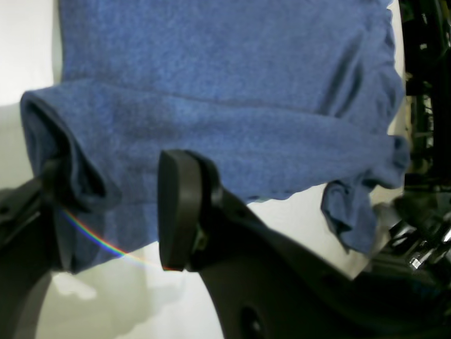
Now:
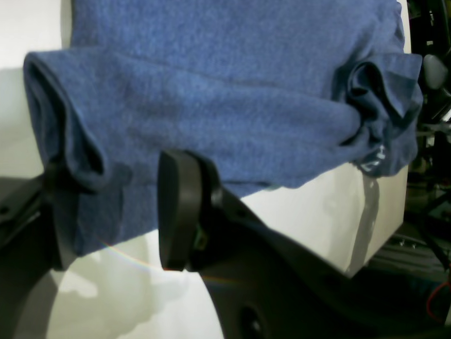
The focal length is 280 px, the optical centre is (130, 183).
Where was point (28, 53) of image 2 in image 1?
[24, 92]
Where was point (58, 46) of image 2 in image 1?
[50, 79]
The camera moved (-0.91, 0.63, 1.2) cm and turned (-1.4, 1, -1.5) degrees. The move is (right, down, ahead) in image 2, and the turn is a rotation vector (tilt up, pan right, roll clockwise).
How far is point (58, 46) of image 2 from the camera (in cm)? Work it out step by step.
In image 1: (50, 79)
Lens distortion: small
Without the rotation = (50, 79) rotated by (1.4, -1, 1.5) degrees = (47, 68)
Parallax in y = 68 − 46 = 22 px
Pixels from centre = 68 − 183 = -115 px
Depth = (focal length × move down − pixels from centre × move ahead) ÷ parallax = (280 × 0.63 − (-115) × 1.2) ÷ 22 = (176.4 − (-138)) ÷ 22 = 314.4 ÷ 22 = 14.3 cm
